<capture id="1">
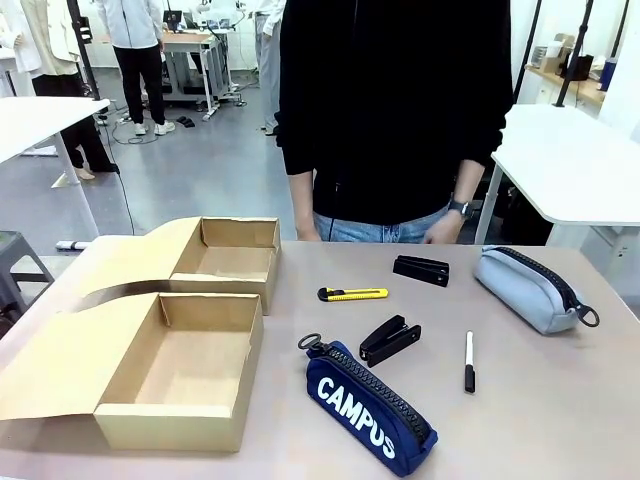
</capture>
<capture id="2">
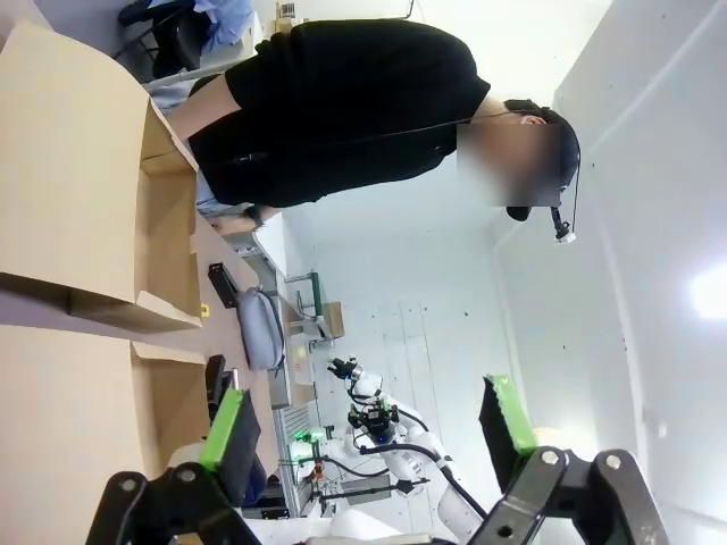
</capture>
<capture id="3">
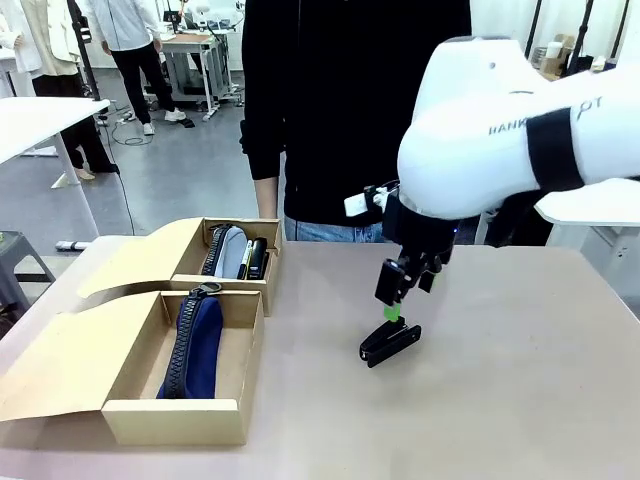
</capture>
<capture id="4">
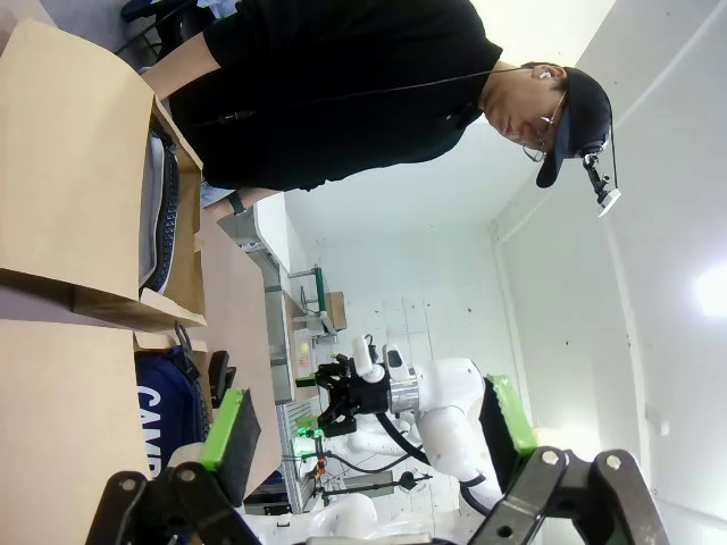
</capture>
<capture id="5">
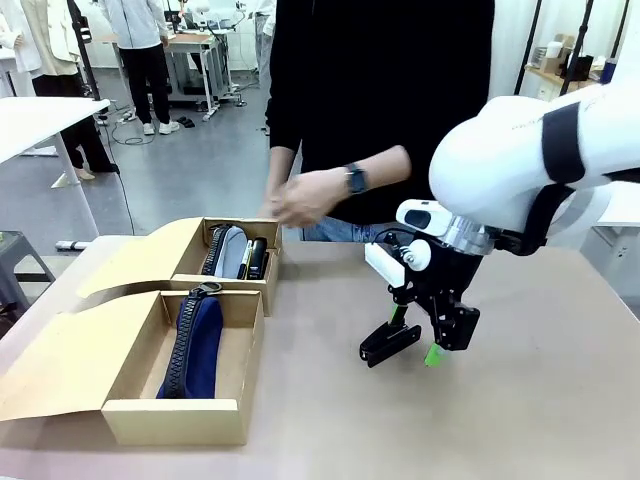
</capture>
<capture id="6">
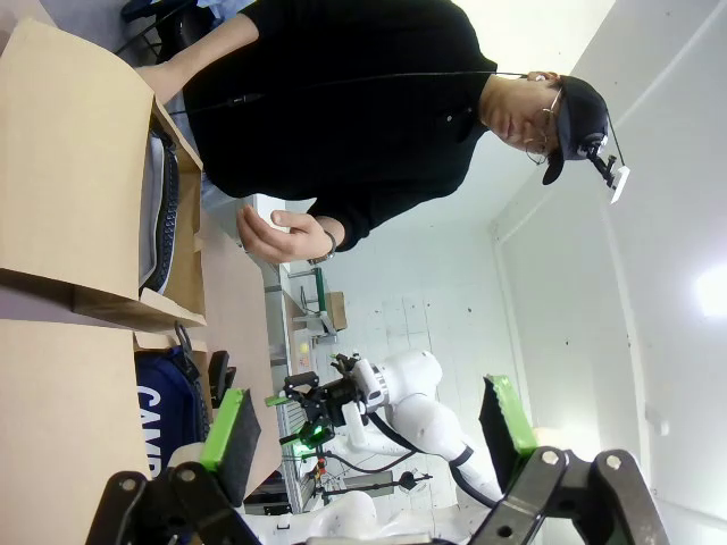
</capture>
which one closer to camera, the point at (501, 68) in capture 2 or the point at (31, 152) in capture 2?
point at (31, 152) in capture 2

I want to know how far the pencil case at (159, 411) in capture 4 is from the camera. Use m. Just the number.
0.37

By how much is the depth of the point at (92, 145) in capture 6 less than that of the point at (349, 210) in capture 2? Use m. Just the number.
3.21

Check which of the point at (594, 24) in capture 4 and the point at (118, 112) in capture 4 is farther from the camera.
point at (594, 24) in capture 4

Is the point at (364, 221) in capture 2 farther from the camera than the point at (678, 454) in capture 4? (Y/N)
Y

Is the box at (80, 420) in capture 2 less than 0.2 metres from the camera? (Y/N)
N

